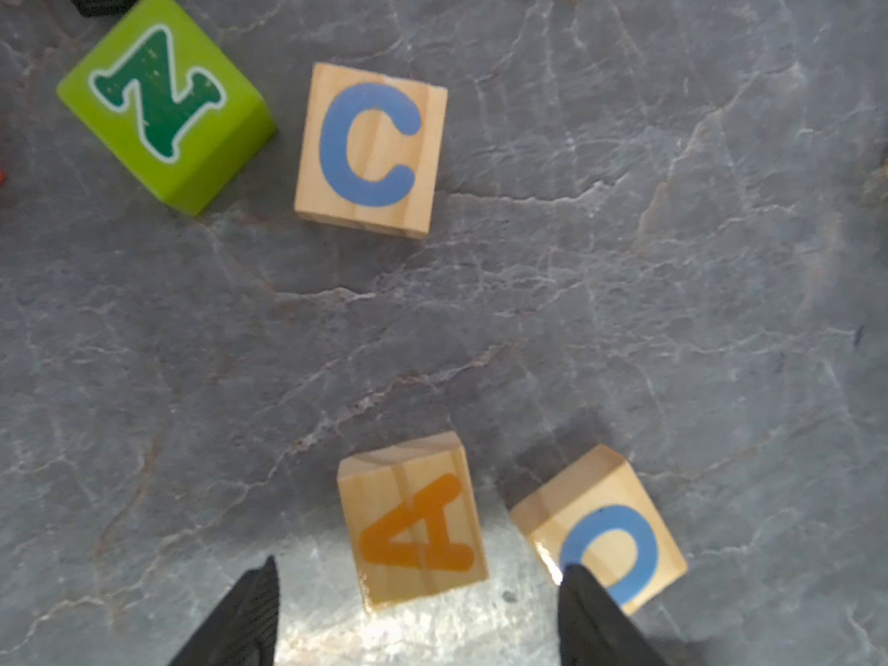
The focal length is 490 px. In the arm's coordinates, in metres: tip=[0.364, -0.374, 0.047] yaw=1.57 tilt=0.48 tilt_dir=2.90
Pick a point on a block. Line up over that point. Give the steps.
Block: at (410, 515)
Spot straight below the gripper: (395, 561)
Gap right in the picture ~ 0.003 m
Gap up in the picture ~ 0.009 m
Picture right, in the arm's axes = (cos(yaw), sin(yaw)) = (cos(1.57), sin(1.57)) = (0.001, 1.000)
Picture up, in the arm's axes = (-sin(yaw), cos(yaw)) = (-1.000, 0.001)
Move = gap right * picture right + gap up * picture up = 0.003 * (0.001, 1.000) + 0.009 * (-1.000, 0.001) = (-0.009, 0.003) m
Goal = tip + move = (0.364, -0.374) + (-0.009, 0.003) = (0.355, -0.371) m
Distance to move = sqrt((-0.009)**2 + 0.003**2) = 0.009 m
Lined up already (within 0.02 m)? 0.009 < 0.02, so yes
